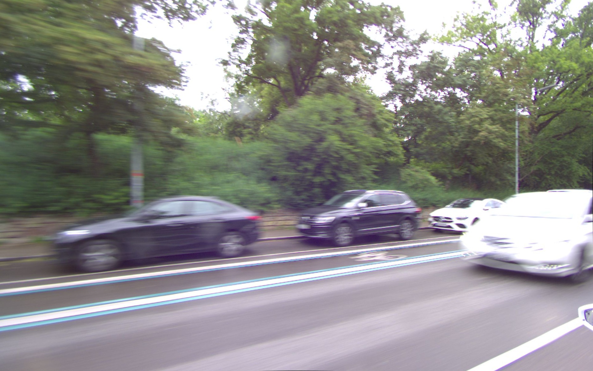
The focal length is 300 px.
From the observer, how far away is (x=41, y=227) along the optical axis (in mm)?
8637

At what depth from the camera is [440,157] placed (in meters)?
22.4

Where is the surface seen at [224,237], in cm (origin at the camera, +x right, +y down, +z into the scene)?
(-177, 113, 724)

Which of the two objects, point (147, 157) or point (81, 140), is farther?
point (147, 157)

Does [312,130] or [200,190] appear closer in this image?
[200,190]

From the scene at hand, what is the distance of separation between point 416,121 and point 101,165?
17.4 metres

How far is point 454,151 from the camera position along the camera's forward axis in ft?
66.5

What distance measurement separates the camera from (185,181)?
1107 centimetres

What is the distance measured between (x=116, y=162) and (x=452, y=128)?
18.9m

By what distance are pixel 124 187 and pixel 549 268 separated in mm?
11070

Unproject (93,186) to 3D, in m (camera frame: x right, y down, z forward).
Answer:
(-6.21, -0.02, 9.18)

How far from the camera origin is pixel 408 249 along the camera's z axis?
26.5 feet

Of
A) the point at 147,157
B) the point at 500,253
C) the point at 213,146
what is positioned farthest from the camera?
the point at 213,146

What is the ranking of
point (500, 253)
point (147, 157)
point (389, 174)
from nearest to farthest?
point (500, 253)
point (147, 157)
point (389, 174)

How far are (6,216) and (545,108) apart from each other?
3393 cm

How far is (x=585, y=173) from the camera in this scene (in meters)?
29.2

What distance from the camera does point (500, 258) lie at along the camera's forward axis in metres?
6.69

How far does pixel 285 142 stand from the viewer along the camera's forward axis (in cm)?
1249

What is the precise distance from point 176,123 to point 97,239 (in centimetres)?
433

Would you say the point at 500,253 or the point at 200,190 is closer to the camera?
the point at 500,253

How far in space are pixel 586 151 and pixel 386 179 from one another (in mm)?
24436

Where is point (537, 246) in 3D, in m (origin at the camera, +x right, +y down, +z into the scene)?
(4.47, 1.05, 5.70)

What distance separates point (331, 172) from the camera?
13145 mm
